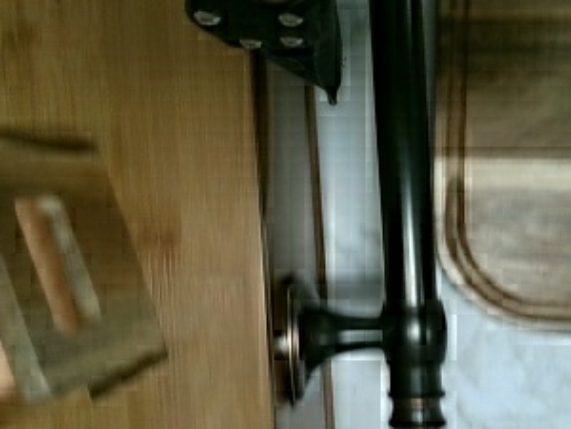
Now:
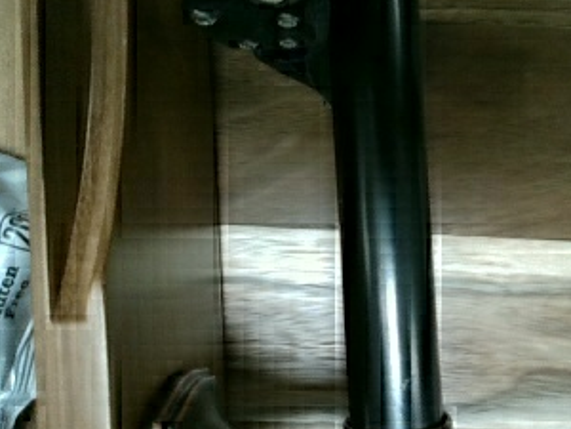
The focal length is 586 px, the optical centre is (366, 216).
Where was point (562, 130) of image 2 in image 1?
out of view
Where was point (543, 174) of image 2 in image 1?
out of view
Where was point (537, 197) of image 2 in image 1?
out of view
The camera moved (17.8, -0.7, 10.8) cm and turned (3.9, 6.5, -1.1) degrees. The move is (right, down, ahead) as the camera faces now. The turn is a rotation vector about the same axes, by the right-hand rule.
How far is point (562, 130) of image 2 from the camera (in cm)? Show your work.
Match in image 1: out of view, so can't triangulate
Depth by eye ≈ 20.5 cm
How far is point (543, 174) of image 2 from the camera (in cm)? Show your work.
Match in image 1: out of view, so can't triangulate
Depth by eye ≈ 20.5 cm
